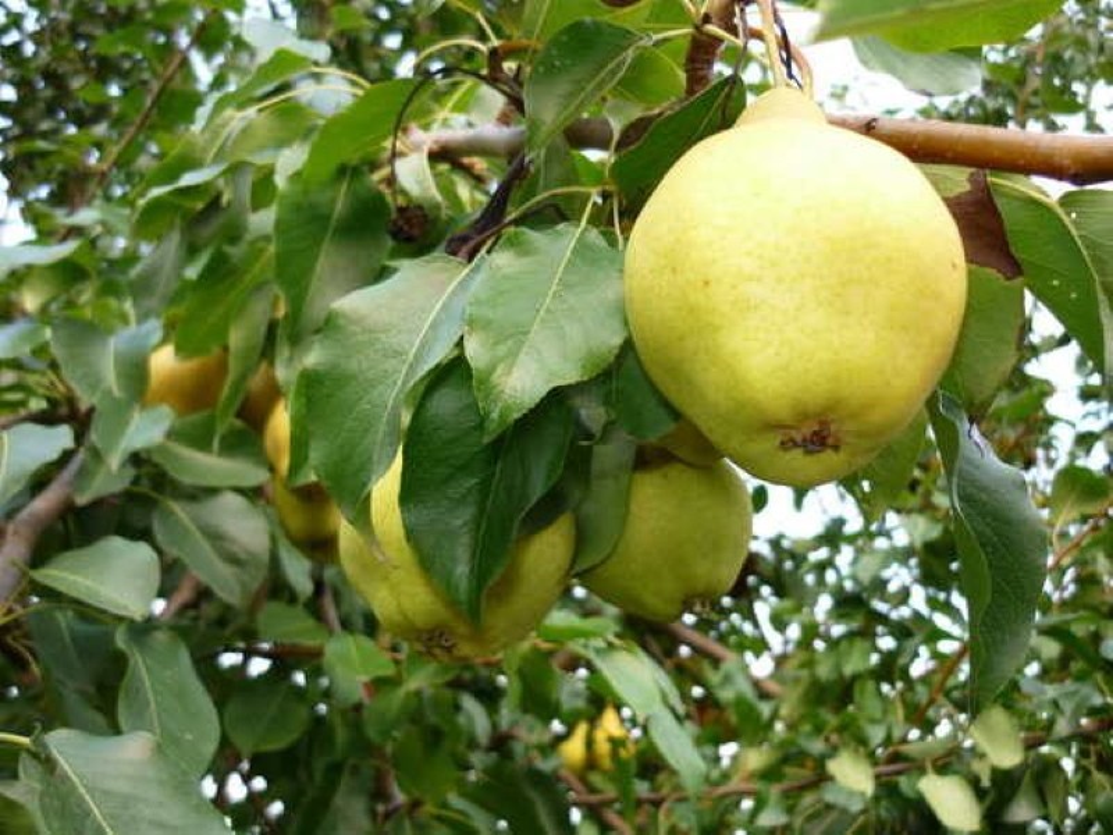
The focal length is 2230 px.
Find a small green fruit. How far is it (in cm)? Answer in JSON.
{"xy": [429, 604], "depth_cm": 70.8}
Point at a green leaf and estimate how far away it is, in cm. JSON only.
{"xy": [989, 547], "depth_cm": 66.8}
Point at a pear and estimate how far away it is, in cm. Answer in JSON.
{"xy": [795, 292], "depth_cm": 55.8}
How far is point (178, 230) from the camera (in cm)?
91.9
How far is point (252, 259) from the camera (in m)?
0.925
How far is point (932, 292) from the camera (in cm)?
56.7
